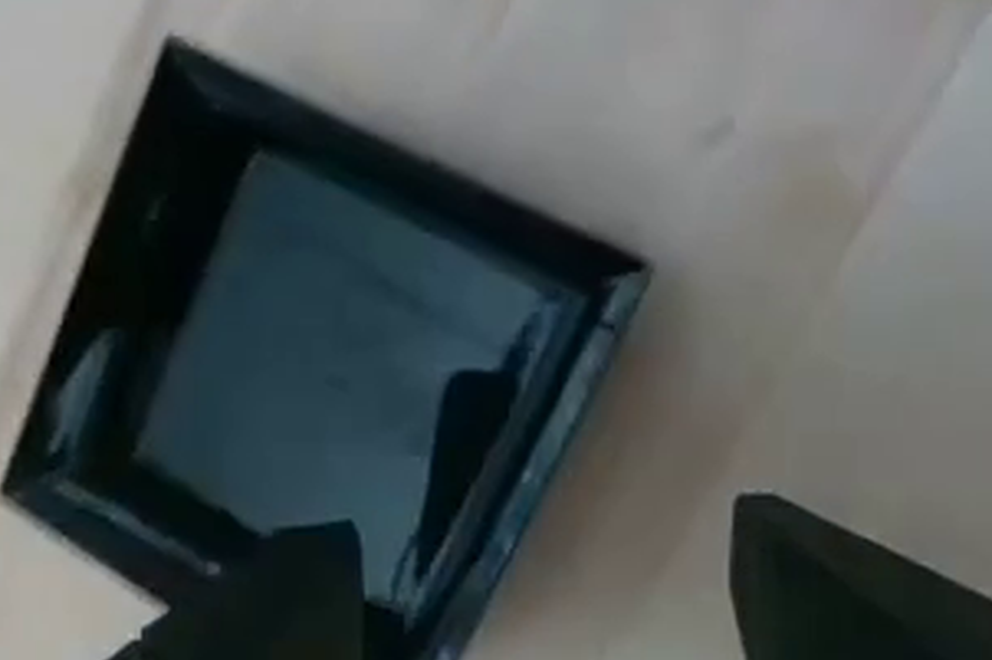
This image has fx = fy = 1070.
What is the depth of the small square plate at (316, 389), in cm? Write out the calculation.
True span ≈ 6.6 cm
Edges: (74, 300), (534, 518)
Span in the image = sqrt((534 - 74)^2 + (518 - 300)^2) = 509 px
Distance from the camera = focal length * true span / span in the image = 1070 * 6.6 / 509 = 13.9 cm
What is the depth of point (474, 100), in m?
0.125
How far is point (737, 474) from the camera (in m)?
0.117
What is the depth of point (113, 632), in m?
0.145
